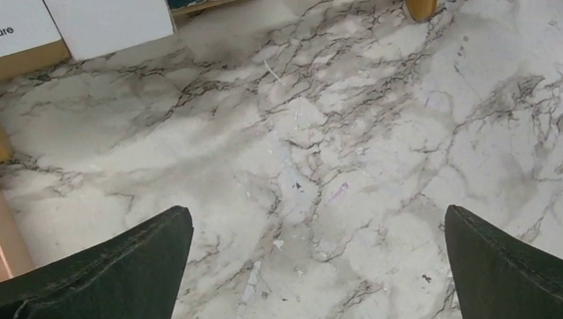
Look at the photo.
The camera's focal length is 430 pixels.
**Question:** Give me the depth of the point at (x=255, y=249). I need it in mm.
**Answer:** 325 millimeters

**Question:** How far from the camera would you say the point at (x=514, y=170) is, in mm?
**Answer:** 391 millimeters

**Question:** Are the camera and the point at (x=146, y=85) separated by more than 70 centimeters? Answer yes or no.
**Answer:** no

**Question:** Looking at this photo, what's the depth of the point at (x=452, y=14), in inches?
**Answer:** 15.8 inches

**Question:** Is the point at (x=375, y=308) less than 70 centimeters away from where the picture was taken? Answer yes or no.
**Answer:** yes

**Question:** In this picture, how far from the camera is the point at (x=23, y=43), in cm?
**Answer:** 17.6 centimeters

